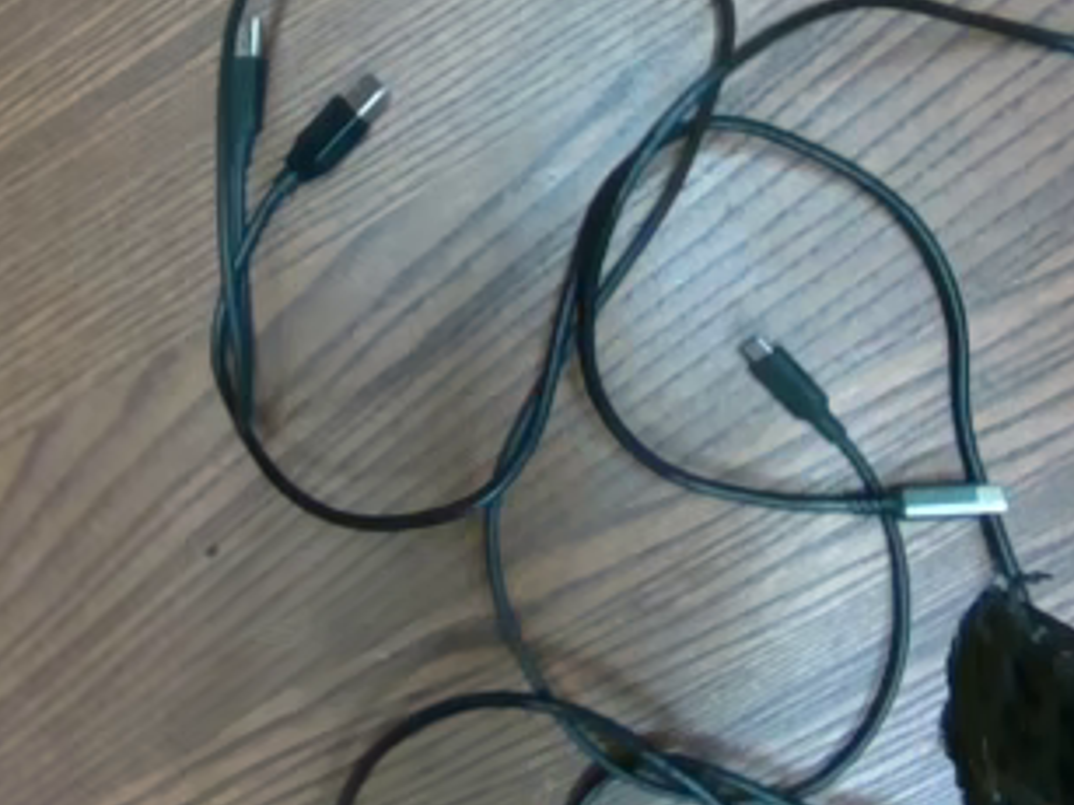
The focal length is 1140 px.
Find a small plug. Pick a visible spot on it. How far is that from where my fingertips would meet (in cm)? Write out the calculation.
Where the fingertips would meet: pixel (401, 646), depth ≈ 9.5 cm
Small plug: pixel (351, 113), depth ≈ 37.5 cm
Ahead = object depth - fingertip depth = 37.5 - 9.5 = 28.0 cm
Right of the fingertips ≈ -1.9 cm
Down from the fingertips ≈ -7.6 cm
Distance = √(ahead² + right² + down²) = √(28.0² + (-1.9)² + (-7.6)²) = 29.1 cm
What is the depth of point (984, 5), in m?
0.355
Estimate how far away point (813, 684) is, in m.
0.349
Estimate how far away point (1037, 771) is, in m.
0.083
